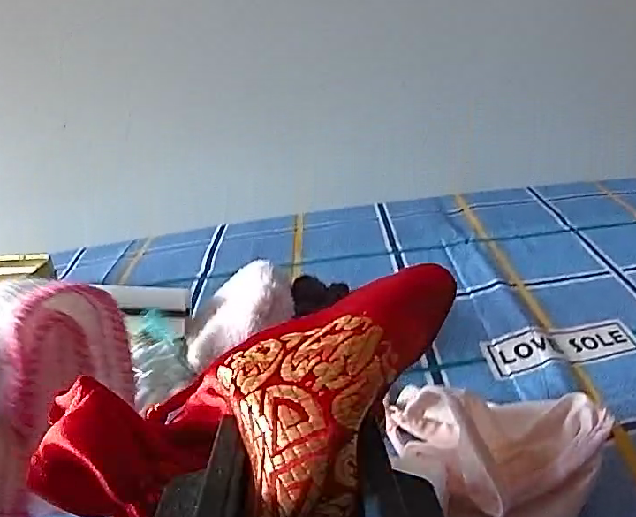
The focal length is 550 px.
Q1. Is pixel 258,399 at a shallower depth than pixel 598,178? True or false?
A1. True

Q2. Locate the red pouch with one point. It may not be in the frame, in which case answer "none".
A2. 314,434

